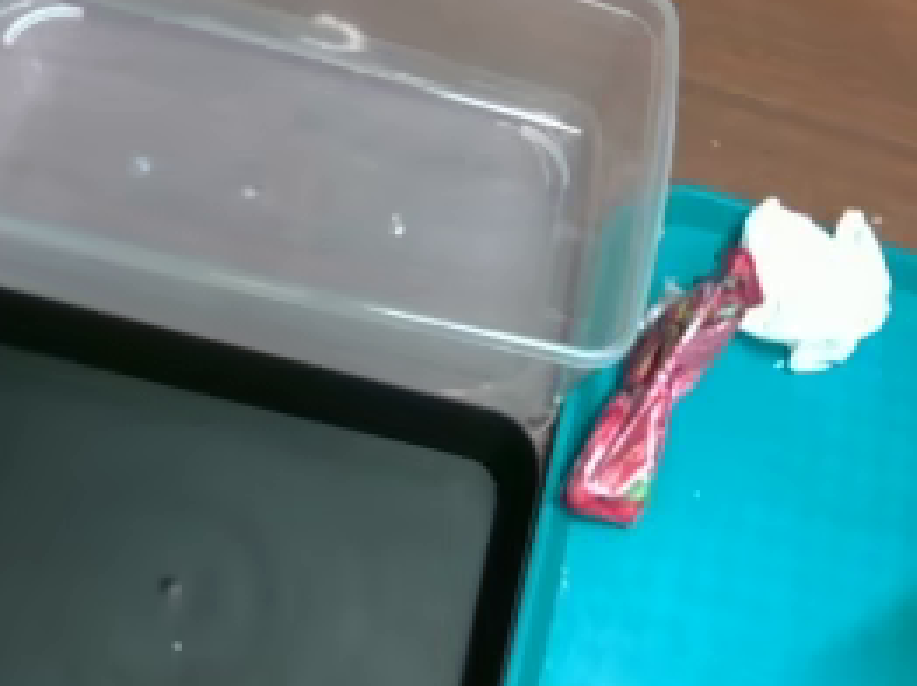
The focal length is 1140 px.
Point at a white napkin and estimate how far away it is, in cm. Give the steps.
Pixel: (820, 271)
Edges: (813, 370), (818, 226)
Span in the image = √((818 - 813)² + (370 - 226)²) = 144 px
Real span ≈ 6.9 cm
Depth = focal length · real span / span in the image = 1140 · 6.9 / 144 = 54.6 cm
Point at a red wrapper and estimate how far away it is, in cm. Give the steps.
Pixel: (691, 334)
Edges: (589, 514), (739, 250)
Span in the image = √((739 - 589)² + (514 - 250)²) = 304 px
Real span ≈ 14.1 cm
Depth = focal length · real span / span in the image = 1140 · 14.1 / 304 = 52.9 cm
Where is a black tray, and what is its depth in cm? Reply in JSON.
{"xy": [145, 547], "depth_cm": 45.8}
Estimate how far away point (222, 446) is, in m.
0.48
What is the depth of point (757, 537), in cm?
52.4
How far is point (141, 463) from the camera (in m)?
0.47
